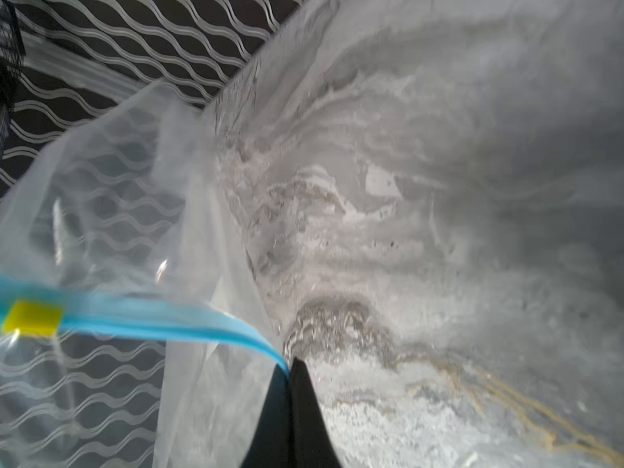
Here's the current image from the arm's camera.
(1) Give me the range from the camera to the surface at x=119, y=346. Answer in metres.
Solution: 0.502
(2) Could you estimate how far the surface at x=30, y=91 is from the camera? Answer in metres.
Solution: 0.420
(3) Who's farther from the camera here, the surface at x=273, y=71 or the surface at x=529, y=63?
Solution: surface at x=273, y=71
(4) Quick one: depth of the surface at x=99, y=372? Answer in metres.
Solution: 0.478
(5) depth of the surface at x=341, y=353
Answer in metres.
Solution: 0.205
